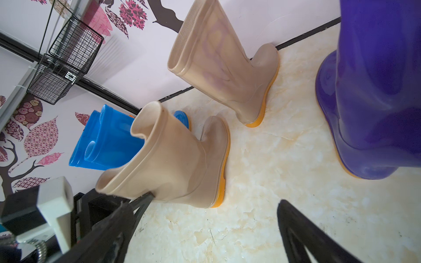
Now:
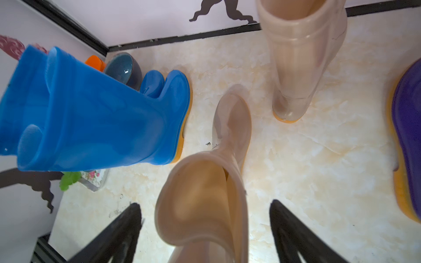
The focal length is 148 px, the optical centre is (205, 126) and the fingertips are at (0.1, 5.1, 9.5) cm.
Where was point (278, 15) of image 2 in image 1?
[172, 66]
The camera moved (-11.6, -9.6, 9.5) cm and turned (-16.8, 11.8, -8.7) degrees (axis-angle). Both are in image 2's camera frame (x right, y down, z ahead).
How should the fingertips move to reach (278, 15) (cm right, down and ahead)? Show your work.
In image 1: (172, 66)
Lens distortion: small
Corrected for the turn = (172, 66) rotated by (16.8, -11.8, 8.7) degrees = (144, -9)
Parallax in x = 144 - 278 = -134 px
Pixels from centre = 144 - 205 = -61 px
Depth = (focal length · move right - pixels from centre · move ahead) / parallax = (148 · (-11.6) - (-61) · 9.5) / (-134) = (-1716.8 - (-579.5)) / (-134) = -1137.3 / (-134) = 8.5 cm
Right of the camera ≈ 4.2 cm
Down from the camera ≈ -6.0 cm
Offset = (right, down, depth) - fingertips = (4.2, -6.0, 8.5) - (0.1, 5.1, 9.5) = (4.1, -11.1, -1.0) cm
Between the fingers? no
